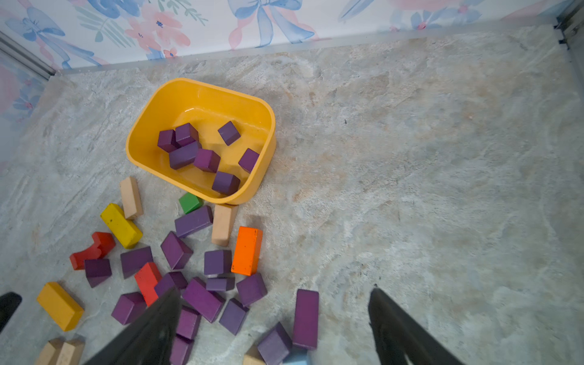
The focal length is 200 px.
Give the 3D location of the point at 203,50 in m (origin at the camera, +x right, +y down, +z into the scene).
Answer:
(-0.165, -0.270, 0.450)

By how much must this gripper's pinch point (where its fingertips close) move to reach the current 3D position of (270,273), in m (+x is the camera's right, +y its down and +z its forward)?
(-0.013, 0.075, 0.209)

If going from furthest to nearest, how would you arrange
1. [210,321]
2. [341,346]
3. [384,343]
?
[210,321]
[341,346]
[384,343]

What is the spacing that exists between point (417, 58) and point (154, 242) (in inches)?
22.22

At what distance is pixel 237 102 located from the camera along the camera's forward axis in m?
0.350

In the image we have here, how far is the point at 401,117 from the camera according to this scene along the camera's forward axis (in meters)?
0.341

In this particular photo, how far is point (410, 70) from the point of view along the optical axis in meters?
0.368

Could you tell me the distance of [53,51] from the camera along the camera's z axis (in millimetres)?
506

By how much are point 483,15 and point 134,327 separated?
0.547 m

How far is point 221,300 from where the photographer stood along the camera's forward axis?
29.5 cm

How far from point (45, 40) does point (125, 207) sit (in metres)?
0.459

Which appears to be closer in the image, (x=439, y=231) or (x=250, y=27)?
(x=439, y=231)

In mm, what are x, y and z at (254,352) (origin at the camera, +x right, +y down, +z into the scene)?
(-31, 209, 271)

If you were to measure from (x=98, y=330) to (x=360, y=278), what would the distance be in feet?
1.364

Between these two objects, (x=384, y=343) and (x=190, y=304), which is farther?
(x=190, y=304)

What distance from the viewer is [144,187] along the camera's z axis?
0.402 meters

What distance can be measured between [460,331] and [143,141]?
532 millimetres

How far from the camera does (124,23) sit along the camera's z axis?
1.394 feet

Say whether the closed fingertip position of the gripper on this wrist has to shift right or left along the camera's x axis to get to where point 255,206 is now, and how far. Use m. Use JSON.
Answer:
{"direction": "left", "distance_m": 0.039}

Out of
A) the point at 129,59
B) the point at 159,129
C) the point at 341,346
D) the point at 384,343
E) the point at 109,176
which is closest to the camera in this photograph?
the point at 384,343

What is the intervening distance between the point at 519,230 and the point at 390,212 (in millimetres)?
153

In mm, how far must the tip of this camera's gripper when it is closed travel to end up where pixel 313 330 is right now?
215

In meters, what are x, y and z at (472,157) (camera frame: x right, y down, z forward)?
(0.285, -0.034, 0.301)

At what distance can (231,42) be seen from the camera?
0.424 m

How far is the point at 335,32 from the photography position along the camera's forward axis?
0.378 m

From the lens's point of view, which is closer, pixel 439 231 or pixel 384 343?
pixel 384 343

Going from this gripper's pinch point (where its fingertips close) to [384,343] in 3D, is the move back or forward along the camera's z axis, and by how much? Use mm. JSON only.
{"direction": "back", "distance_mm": 18}
